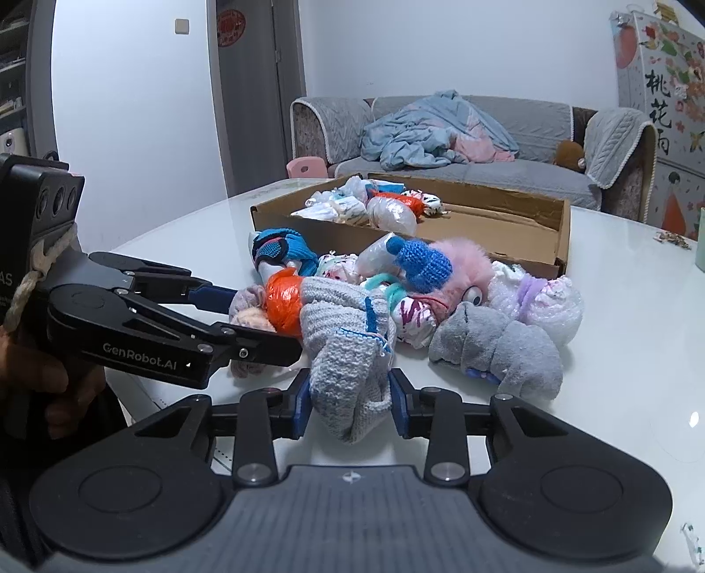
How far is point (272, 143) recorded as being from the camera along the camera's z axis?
1.97 m

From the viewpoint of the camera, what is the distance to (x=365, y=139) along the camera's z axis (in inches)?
56.82

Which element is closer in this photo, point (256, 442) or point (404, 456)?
point (256, 442)

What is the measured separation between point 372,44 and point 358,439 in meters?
2.10

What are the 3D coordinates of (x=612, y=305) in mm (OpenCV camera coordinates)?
(218, 1, 209)

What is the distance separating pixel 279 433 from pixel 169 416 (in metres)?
0.04

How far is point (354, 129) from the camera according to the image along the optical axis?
1.46 meters

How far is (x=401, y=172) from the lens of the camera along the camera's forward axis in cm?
122.6

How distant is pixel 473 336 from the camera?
151mm

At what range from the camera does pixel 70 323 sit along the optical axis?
9.4cm

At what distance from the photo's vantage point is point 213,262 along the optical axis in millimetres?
348

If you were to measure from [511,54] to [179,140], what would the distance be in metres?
1.69

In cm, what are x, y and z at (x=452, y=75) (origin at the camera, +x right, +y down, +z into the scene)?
(54.9, -123.3, 139.5)

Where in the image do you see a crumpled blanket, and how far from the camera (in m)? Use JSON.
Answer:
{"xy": [432, 132], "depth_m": 1.229}

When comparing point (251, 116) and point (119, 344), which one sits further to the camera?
point (251, 116)

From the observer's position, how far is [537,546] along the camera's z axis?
0.03 m

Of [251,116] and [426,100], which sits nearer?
[426,100]

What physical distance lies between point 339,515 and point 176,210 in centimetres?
154.1
